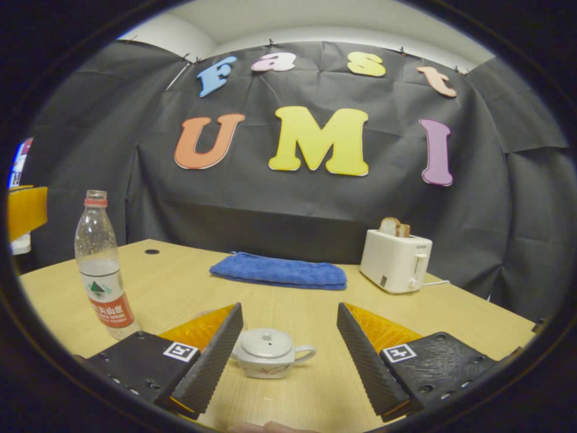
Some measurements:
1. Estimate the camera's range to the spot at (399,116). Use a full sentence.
From the lens, the spot at (399,116) is about 576 millimetres away.
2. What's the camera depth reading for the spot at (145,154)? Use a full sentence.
The distance between the lens and the spot at (145,154) is 706 millimetres.
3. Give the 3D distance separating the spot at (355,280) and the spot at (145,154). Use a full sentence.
The estimated distance from the spot at (145,154) to the spot at (355,280) is 1088 millimetres.
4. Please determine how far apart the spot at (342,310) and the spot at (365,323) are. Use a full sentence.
As the crow flies, the spot at (342,310) to the spot at (365,323) is 27 millimetres.
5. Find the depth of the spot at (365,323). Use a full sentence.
In this image, the depth of the spot at (365,323) is roughly 101 millimetres.
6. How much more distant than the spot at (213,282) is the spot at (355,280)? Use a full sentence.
The offset in depth of the spot at (355,280) relative to the spot at (213,282) is 104 millimetres.
